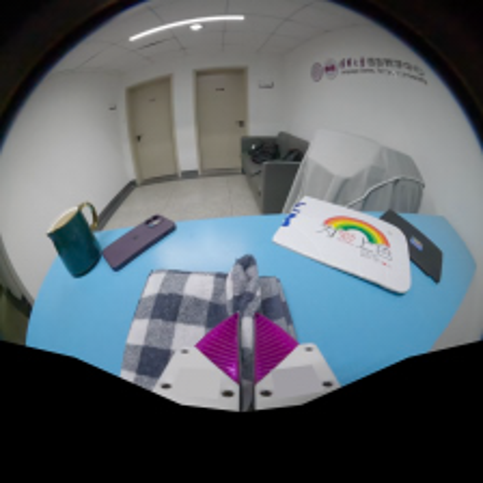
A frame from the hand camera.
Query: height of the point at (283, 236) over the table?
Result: 0 millimeters
